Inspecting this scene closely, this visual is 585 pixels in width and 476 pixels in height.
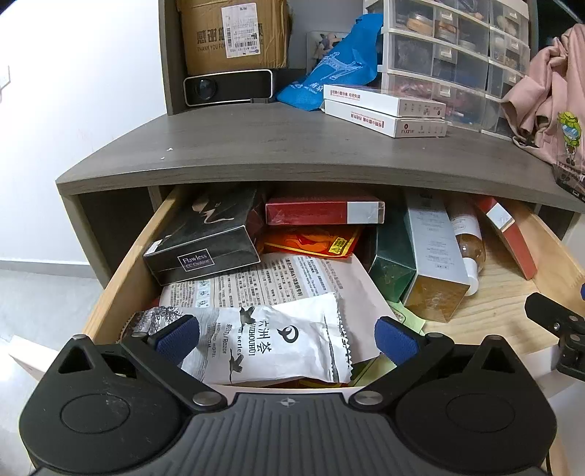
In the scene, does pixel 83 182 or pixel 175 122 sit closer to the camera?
pixel 83 182

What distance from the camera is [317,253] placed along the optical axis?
0.736ft

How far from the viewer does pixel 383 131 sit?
31.9cm

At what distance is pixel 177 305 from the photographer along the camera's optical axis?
0.615 feet

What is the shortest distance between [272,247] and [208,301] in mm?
76

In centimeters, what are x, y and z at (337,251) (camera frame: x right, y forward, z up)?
(4.1, 22.7, 0.2)

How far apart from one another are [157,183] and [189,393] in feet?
0.754

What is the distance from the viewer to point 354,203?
9.08 inches

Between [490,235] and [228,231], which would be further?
[490,235]

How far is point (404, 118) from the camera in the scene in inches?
11.83

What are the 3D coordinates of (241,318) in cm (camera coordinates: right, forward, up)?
(-3.0, 16.7, -4.0)

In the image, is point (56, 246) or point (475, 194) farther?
point (56, 246)

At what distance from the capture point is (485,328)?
209mm

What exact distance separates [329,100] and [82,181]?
1.247 ft

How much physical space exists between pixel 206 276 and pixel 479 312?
0.863ft

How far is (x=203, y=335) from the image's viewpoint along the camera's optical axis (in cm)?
15.4

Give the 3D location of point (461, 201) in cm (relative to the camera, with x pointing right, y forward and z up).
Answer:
(22.3, 29.8, 6.8)

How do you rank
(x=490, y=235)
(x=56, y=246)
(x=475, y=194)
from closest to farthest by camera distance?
(x=475, y=194) < (x=490, y=235) < (x=56, y=246)

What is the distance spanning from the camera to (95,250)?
309 mm

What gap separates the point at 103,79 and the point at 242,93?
54.8 cm

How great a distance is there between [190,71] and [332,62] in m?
0.326

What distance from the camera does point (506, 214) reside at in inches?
8.14

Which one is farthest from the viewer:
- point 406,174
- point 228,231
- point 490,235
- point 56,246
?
point 56,246
